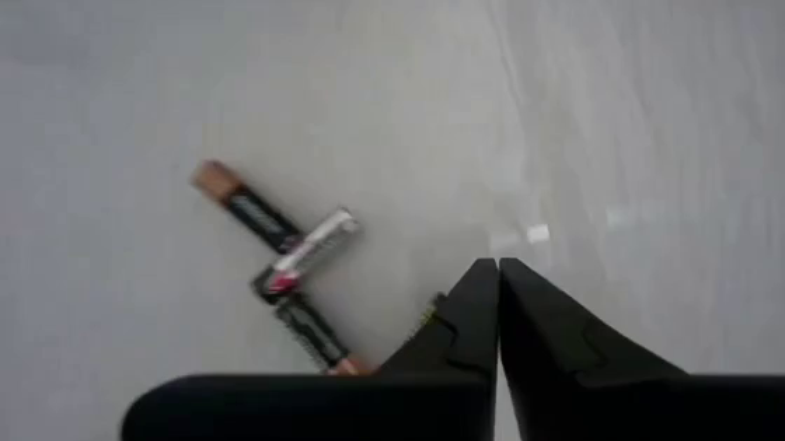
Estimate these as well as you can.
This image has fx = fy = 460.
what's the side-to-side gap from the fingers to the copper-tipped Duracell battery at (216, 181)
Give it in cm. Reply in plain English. The TCP must translate sideways to align with the copper-tipped Duracell battery at (216, 181), by 10.6 cm to the left.
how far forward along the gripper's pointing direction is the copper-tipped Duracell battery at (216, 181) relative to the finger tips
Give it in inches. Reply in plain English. The copper-tipped Duracell battery at (216, 181) lies ahead of the gripper tips, along the gripper axis, by 3.1 in.
